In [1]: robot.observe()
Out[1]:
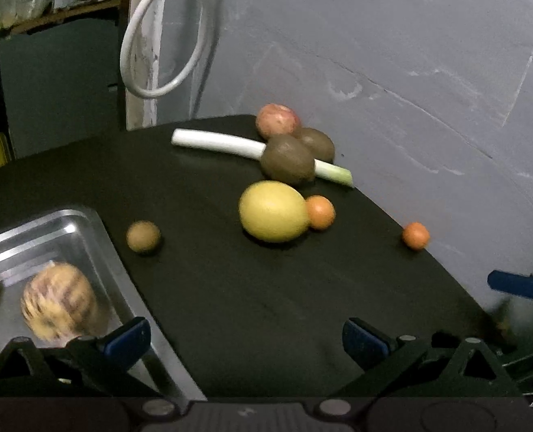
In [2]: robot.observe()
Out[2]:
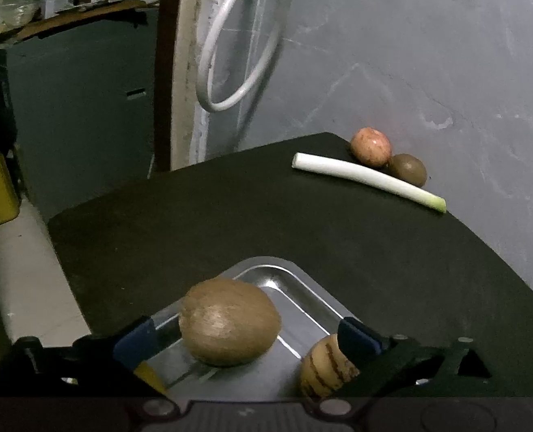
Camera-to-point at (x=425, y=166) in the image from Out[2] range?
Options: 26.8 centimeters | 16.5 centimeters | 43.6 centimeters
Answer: 43.6 centimeters
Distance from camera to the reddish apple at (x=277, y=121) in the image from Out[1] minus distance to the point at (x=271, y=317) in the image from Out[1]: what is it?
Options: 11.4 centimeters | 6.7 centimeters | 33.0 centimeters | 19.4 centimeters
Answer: 19.4 centimeters
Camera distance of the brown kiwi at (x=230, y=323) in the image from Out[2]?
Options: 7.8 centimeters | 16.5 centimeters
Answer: 16.5 centimeters
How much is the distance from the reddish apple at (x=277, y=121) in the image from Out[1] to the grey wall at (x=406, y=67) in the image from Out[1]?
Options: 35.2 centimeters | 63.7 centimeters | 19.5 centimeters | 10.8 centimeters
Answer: 19.5 centimeters
